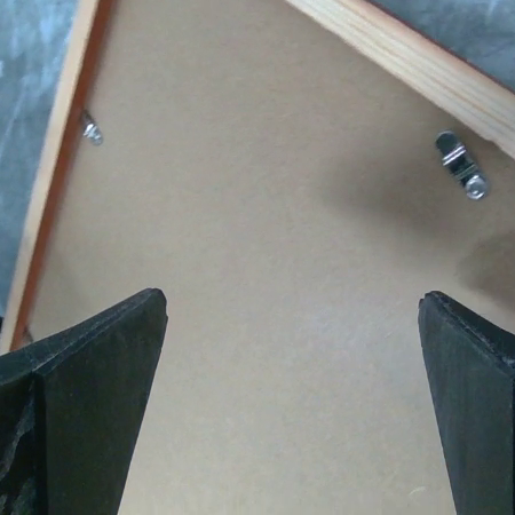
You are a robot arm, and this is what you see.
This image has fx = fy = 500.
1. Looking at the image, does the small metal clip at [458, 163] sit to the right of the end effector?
yes
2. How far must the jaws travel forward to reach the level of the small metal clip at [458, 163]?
Close to 4.5 cm.
